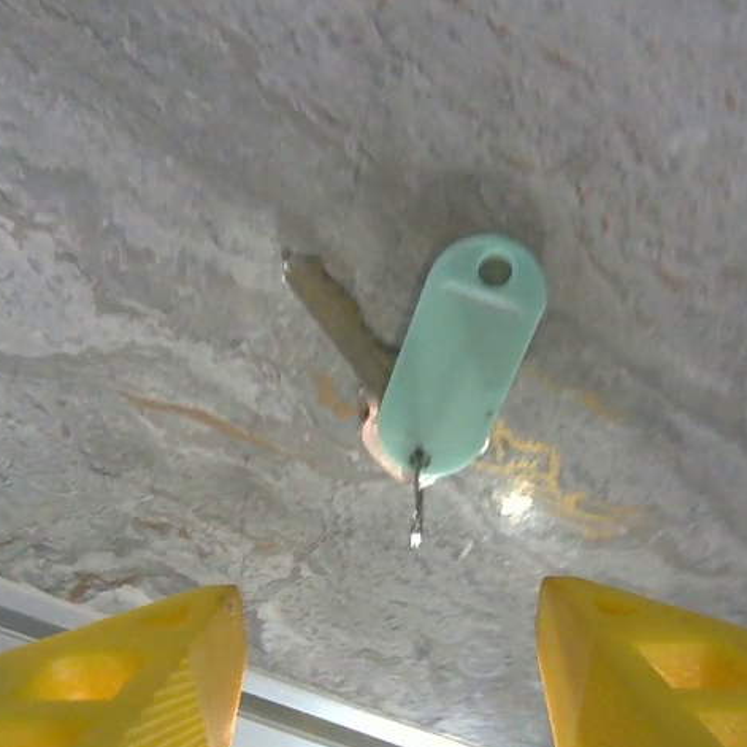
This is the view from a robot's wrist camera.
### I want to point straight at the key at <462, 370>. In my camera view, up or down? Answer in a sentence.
In the camera picture, the jaws need to travel toward the key at <462, 370> by going up.

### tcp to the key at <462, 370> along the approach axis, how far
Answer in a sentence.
Looking down the gripper's axis, the fingertips are behind the key at <462, 370> by 3.7 centimeters.

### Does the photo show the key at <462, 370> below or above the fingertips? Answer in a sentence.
The key at <462, 370> appears above the fingertips in the photo.

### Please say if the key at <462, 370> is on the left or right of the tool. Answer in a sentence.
To grasp the key at <462, 370>, the jaws have to slide right.

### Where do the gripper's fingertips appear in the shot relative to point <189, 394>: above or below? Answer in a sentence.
The gripper's fingertips appear below point <189, 394> in the shot.

